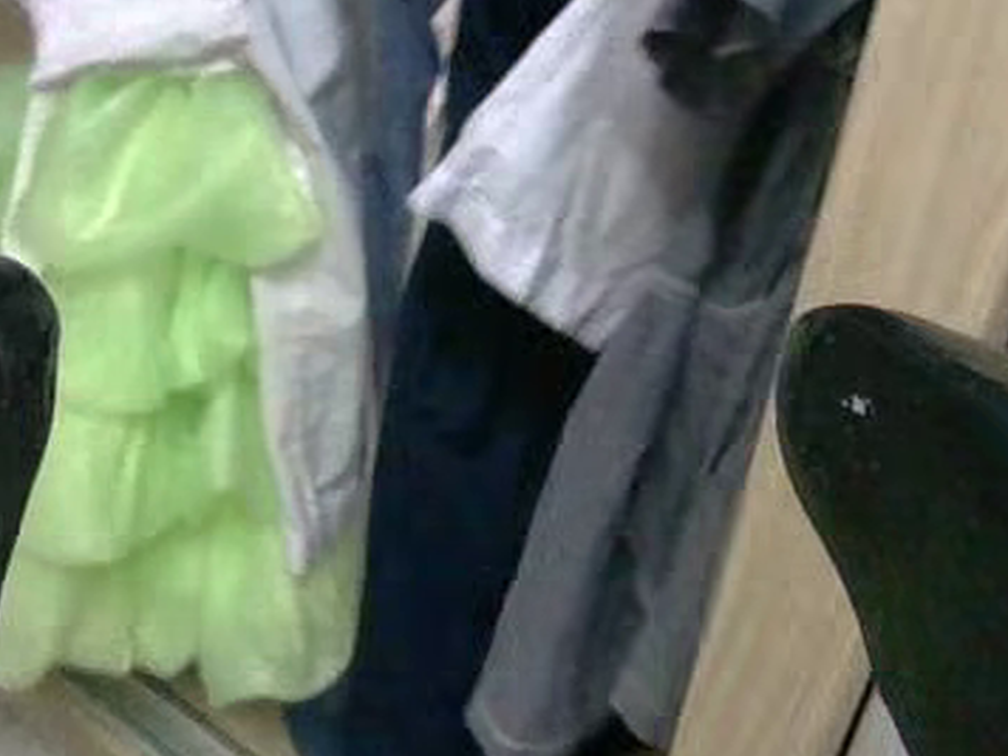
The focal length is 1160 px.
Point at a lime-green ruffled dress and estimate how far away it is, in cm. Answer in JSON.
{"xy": [145, 191], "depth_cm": 61.5}
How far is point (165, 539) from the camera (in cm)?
65.9
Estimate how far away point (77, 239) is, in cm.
62.4
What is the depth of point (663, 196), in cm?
46.7
